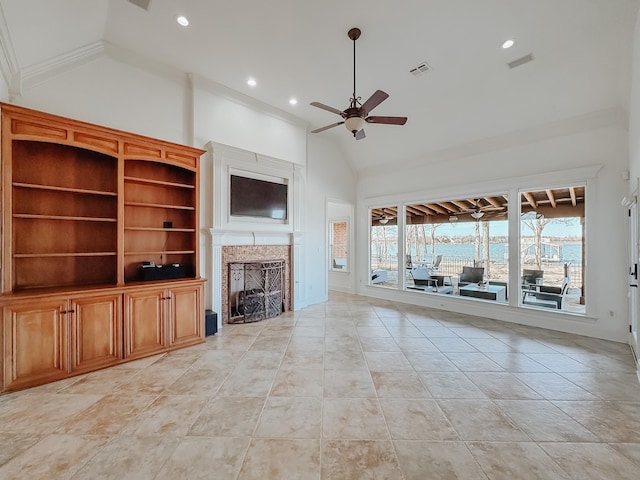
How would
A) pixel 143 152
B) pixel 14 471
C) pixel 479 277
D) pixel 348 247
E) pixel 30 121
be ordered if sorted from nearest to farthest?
pixel 14 471
pixel 30 121
pixel 143 152
pixel 479 277
pixel 348 247

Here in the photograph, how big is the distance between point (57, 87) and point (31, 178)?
125 centimetres

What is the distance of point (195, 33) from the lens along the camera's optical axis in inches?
139

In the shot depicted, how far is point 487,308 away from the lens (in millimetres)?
5312

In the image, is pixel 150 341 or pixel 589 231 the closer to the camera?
pixel 150 341

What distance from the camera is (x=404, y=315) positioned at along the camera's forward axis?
5.48 meters

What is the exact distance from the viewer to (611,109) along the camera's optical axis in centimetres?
402

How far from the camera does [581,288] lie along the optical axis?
15.3 feet

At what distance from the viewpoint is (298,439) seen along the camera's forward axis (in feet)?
6.68

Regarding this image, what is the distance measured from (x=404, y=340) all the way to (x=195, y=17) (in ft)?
16.9

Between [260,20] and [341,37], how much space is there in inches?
40.9

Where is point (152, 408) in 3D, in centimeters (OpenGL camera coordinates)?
(-149, -150, -240)

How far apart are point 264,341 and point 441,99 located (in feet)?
16.8

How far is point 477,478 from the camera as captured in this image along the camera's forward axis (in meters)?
1.69

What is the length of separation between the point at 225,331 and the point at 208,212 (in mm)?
2030

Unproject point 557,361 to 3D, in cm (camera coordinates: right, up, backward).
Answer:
(297, -152, -337)

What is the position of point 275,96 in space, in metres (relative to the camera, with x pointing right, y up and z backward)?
(-0.83, 2.67, -5.02)

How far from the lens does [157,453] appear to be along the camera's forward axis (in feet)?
6.19

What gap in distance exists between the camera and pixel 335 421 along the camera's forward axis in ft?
7.36

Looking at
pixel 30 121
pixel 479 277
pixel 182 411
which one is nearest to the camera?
pixel 182 411

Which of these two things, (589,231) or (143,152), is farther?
(589,231)

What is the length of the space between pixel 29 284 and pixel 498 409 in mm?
5112

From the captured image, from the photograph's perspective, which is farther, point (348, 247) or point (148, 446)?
point (348, 247)
